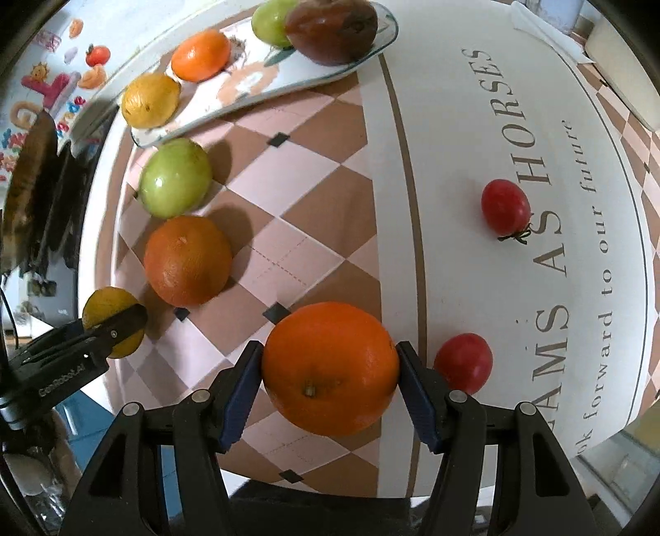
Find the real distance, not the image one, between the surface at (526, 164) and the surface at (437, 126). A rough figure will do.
Estimated: 0.07 m.
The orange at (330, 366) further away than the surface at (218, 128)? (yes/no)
no
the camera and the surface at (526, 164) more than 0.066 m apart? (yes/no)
yes
